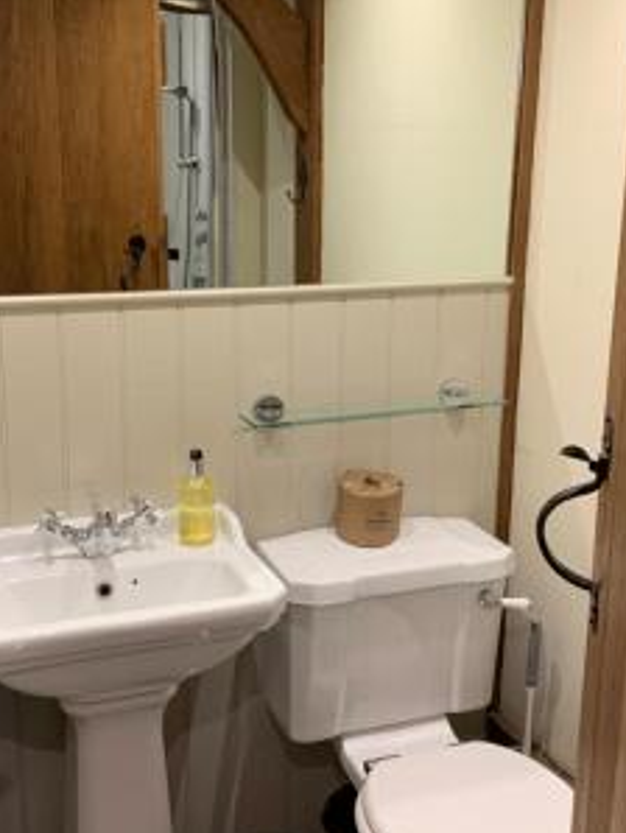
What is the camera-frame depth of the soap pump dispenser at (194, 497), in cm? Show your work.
Edges: (196, 448), (196, 546)
Physical size across the line of sight ≈ 17.2 cm
Size in pixels = 546 − 448 = 98 px
Focal length ≈ 1060 px
Distance from the camera = focal length × physical size ÷ size in pixels = 1060 × 17.2 ÷ 98 = 186.0 cm
